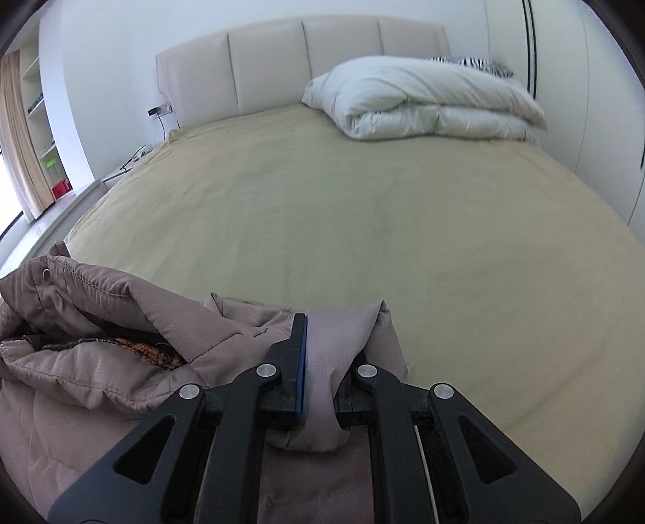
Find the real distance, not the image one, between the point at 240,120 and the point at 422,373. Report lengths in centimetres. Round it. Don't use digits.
one hundred thirty-eight centimetres

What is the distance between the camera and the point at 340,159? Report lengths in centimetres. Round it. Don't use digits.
fifty-eight centimetres

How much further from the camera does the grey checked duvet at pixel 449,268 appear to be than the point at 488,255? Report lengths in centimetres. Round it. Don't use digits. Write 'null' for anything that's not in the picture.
null

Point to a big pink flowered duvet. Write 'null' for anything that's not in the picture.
null

